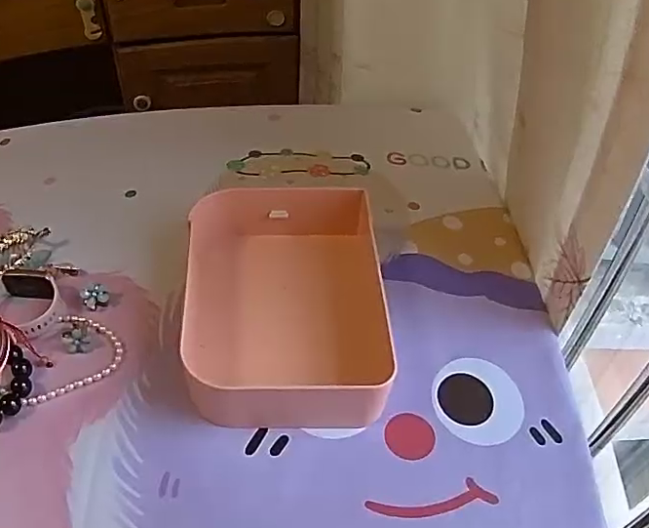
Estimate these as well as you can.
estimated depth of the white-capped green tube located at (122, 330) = Not in view
the surface at (179, 113) depth estimate = 61.5 cm
camera range to the surface at (191, 200) = 51.0 cm
lens-to-empty peach box located at (286, 313) distance = 42.2 cm
